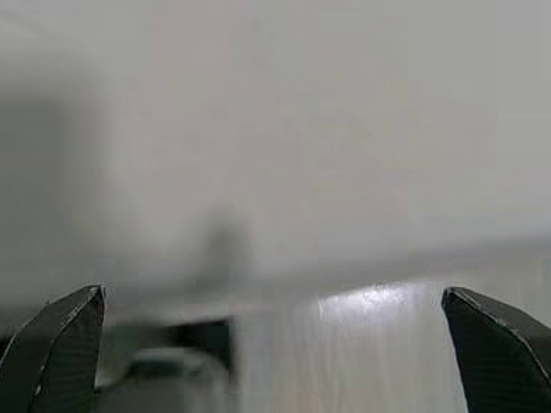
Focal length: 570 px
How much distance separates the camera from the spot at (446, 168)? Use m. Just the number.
0.243
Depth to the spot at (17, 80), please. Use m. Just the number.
0.221
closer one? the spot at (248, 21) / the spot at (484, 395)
spot at (484, 395)
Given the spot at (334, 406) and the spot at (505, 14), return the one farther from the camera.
spot at (334, 406)
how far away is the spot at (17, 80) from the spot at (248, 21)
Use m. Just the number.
0.096
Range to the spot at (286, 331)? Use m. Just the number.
0.732
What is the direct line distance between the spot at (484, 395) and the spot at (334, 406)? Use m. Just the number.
0.665
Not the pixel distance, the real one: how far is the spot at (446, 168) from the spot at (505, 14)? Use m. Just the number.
0.068
